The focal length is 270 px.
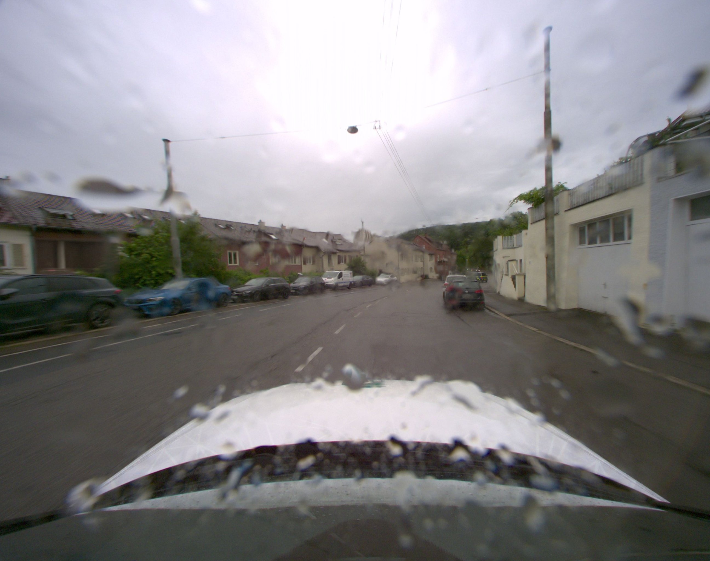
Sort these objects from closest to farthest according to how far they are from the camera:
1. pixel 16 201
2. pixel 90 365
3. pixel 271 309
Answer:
pixel 90 365, pixel 271 309, pixel 16 201

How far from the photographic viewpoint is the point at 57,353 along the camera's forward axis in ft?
18.3

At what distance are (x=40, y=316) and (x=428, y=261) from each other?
59.6m

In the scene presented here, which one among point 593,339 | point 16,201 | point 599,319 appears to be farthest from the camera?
point 16,201

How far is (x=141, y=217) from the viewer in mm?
21952

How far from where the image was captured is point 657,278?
20.8 ft

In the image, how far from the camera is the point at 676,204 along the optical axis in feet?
19.9

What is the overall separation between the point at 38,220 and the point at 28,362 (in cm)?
1739

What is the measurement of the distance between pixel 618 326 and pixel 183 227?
71.5ft

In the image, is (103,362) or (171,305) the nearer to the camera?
(103,362)

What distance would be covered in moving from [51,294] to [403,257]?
48337 mm

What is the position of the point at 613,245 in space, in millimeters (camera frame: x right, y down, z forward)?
(7739, -1022, 8099)

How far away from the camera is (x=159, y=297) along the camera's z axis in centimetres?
980

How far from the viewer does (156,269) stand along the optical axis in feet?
43.3

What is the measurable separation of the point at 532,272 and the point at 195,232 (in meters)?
18.7

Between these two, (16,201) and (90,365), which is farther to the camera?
(16,201)

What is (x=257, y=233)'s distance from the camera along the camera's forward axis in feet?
105

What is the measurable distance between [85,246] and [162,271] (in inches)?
360

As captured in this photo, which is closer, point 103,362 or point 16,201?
point 103,362

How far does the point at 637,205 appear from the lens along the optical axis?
6.94m

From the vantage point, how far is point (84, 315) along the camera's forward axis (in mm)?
7431

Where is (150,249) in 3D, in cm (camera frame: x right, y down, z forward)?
(-1095, -151, 1387)

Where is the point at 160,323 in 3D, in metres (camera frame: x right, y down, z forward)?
(-6.96, 1.54, 9.29)
